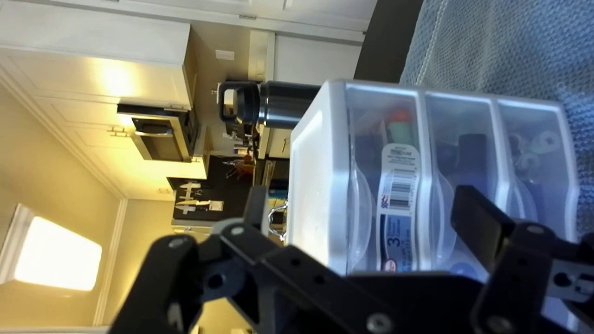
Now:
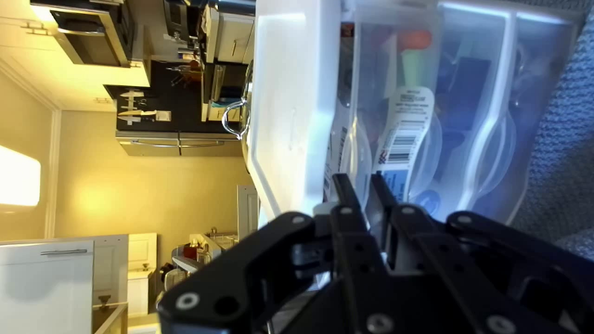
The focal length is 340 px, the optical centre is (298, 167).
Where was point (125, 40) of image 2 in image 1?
[189, 139]
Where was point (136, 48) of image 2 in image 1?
[198, 146]
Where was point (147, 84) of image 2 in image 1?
[204, 176]
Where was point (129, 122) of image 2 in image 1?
[184, 211]
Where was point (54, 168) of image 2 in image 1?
[113, 253]
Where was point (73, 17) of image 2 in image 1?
[149, 122]
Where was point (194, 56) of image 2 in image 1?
[248, 151]
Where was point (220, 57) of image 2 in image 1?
[271, 154]
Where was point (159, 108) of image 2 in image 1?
[213, 198]
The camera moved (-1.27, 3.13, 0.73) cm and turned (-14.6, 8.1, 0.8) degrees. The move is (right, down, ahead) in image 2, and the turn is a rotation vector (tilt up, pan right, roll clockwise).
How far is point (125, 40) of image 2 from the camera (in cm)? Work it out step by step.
Match in image 1: (189, 139)
Lens distortion: small
Corrected for the turn = (189, 139) rotated by (14.6, -8.1, -0.8) degrees = (124, 45)
Disparity in y = 45 - 40 = 5 px, too small to triangulate
Depth by eye ≈ 231.2 cm
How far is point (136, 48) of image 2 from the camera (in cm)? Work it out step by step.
Match in image 1: (198, 146)
Lens distortion: small
Corrected for the turn = (198, 146) rotated by (14.6, -8.1, -0.8) degrees = (135, 54)
Disparity in y = 54 - 48 = 6 px, too small to triangulate
Depth by eye ≈ 255.1 cm
